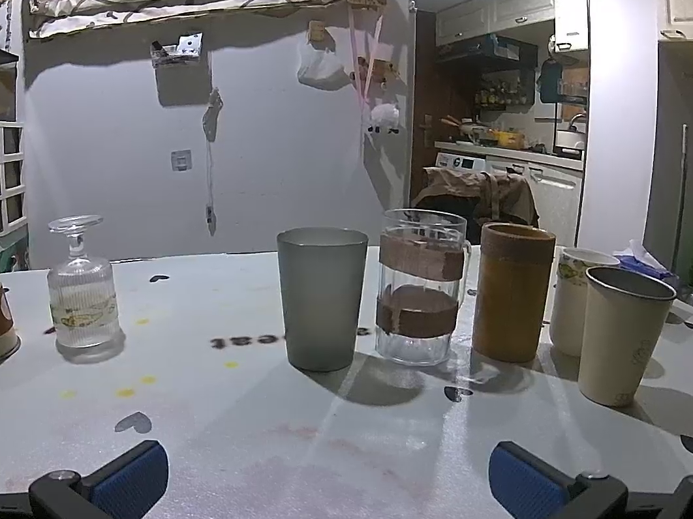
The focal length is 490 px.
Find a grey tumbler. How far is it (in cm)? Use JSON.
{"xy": [320, 260], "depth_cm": 37.3}
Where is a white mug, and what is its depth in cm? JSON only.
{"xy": [570, 293], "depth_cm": 42.4}
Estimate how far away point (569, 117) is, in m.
2.090
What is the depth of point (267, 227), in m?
1.365
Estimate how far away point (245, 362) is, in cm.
43.0
